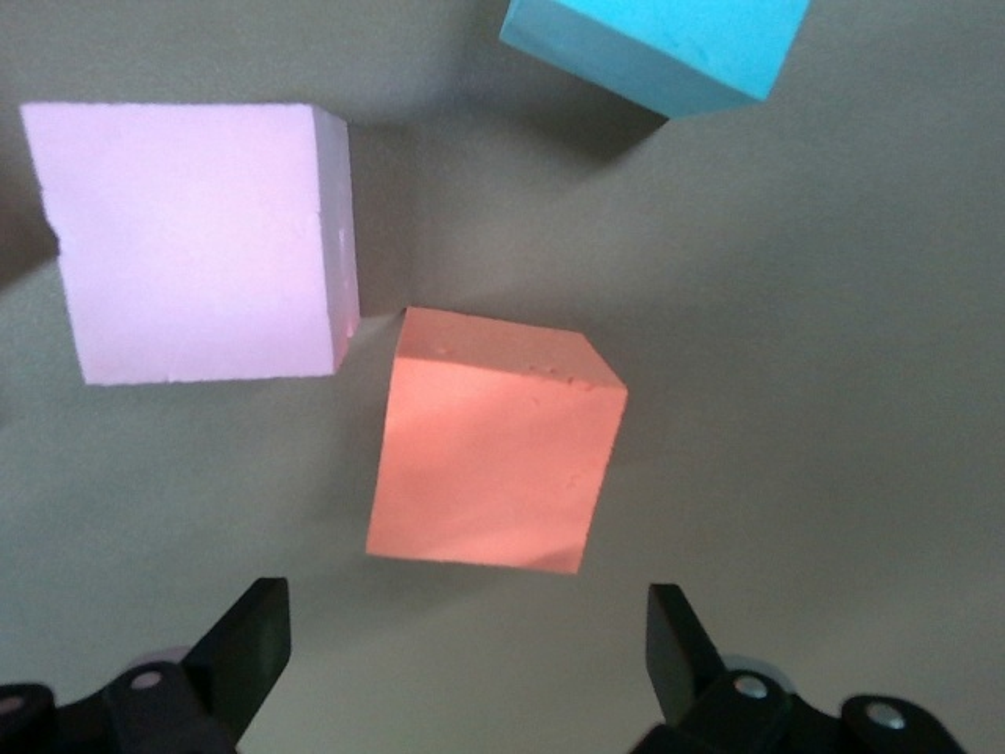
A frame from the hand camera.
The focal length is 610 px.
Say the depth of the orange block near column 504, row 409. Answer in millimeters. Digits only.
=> 162
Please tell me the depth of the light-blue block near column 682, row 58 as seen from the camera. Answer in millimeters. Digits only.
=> 139
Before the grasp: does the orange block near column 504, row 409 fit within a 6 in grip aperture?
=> yes
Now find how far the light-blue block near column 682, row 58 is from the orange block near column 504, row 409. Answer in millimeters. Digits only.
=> 94
